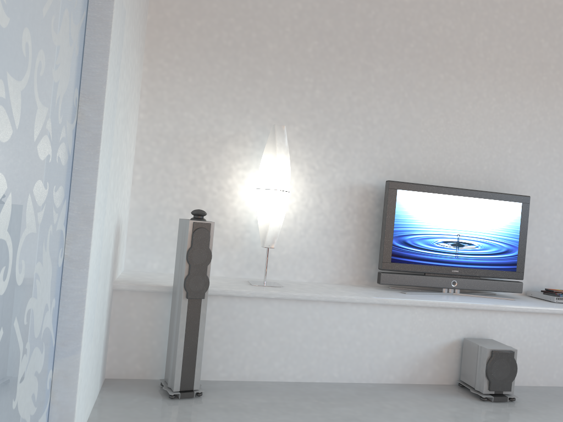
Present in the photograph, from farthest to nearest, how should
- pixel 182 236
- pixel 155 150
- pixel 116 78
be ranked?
pixel 155 150
pixel 182 236
pixel 116 78

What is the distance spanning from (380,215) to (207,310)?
5.85 feet

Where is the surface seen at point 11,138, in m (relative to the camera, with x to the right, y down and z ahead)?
(-0.74, -0.20, 1.33)

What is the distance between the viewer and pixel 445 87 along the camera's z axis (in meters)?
4.43

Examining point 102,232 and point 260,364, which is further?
point 260,364

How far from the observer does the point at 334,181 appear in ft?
13.8

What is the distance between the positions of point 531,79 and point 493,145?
749 millimetres

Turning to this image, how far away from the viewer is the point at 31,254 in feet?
5.31

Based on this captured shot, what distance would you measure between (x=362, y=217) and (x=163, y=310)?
189 cm

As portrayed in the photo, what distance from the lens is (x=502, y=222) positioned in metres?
4.29

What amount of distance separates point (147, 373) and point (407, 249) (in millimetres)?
2261

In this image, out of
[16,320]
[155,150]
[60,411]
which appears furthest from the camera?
[155,150]

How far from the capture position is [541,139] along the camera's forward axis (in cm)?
465

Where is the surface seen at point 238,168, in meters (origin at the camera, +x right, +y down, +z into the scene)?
(-0.35, -0.35, 4.04)

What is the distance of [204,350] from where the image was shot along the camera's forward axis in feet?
11.1

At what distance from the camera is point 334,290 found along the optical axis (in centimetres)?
376

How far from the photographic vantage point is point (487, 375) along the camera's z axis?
3478 millimetres

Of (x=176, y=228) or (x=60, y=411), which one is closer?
(x=60, y=411)

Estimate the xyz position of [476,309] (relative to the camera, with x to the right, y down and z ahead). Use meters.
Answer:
(1.52, 0.76, 3.79)

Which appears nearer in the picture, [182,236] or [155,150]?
[182,236]

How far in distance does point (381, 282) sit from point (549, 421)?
1487 millimetres

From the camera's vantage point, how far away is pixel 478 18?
4497mm

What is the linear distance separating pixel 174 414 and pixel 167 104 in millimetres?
2333
